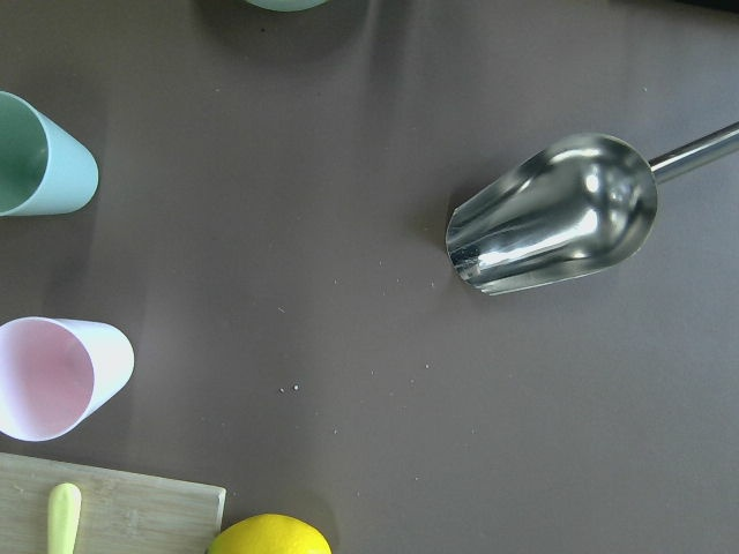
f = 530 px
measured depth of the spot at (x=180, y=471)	411 mm.
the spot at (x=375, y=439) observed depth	414 mm.
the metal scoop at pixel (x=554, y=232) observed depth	388 mm.
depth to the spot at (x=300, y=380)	412 mm.
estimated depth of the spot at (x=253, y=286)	412 mm.
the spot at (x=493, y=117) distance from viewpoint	416 mm.
